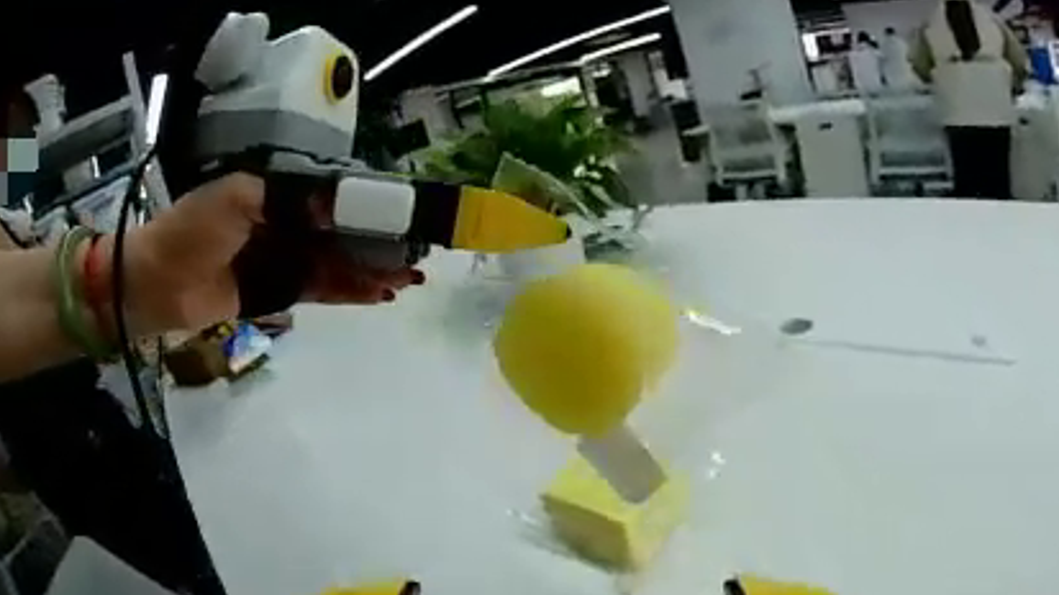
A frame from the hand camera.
If the camera's far clipping plane were pulled steadily inward, which of the yellow silicone block at column 614, row 534 or the round yellow block at column 585, row 342 would get clipped first?
Answer: The yellow silicone block.
Does `assert z(the round yellow block at column 585, row 342) >= z(the yellow silicone block at column 614, row 534)` pass, with z the distance along the camera's optical axis?
Answer: No.
